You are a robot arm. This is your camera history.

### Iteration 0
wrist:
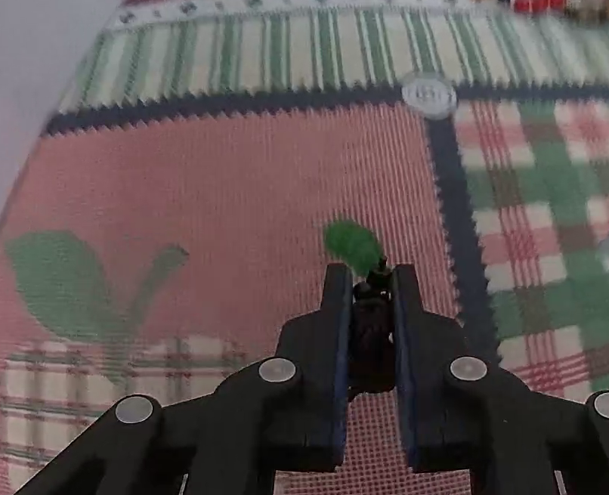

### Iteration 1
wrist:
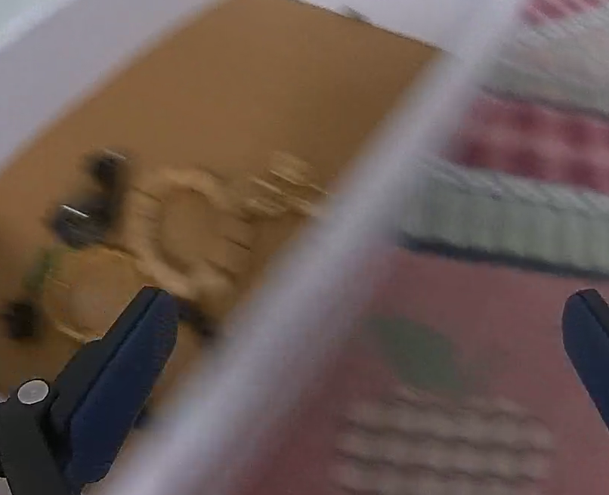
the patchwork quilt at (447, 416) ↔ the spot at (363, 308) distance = 8 cm
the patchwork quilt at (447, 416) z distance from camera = 23 cm
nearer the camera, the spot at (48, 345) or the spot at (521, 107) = the spot at (48, 345)
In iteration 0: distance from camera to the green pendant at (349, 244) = 16 cm
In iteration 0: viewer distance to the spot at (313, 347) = 10 cm
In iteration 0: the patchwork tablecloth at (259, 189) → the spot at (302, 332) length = 8 cm
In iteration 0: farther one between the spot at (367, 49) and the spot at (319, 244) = the spot at (367, 49)
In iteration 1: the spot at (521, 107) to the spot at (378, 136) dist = 13 cm
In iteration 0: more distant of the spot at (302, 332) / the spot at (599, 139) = the spot at (599, 139)
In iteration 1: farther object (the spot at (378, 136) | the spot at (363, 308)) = the spot at (378, 136)
